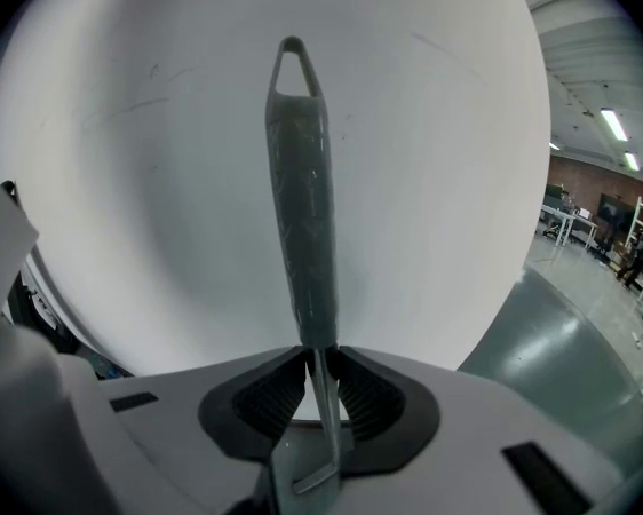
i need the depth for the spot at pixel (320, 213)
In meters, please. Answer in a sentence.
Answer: Along the camera's viewing axis, the spot at pixel (320, 213) is 0.068 m out.
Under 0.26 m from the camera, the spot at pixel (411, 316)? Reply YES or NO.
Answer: YES
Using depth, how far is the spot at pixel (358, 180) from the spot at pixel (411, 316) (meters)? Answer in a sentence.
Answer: A straight line from the spot at pixel (358, 180) to the spot at pixel (411, 316) would be 0.169 m long.
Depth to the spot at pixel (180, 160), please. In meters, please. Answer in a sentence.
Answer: The spot at pixel (180, 160) appears at a camera distance of 0.111 m.
